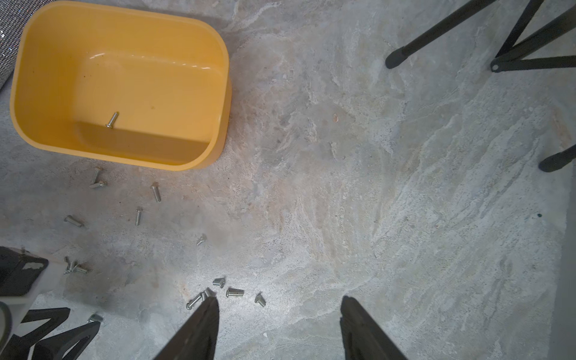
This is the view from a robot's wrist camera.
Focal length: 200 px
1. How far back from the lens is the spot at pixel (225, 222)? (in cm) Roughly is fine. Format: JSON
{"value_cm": 29}
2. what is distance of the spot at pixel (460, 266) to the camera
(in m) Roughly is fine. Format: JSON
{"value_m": 0.28}
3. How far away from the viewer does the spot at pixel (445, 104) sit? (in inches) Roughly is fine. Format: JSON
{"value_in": 11}
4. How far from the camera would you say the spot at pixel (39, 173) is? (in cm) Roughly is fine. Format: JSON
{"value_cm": 30}
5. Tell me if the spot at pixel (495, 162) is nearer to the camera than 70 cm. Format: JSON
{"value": true}
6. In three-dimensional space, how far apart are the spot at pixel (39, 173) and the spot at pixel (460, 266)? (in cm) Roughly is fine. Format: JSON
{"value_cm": 63}
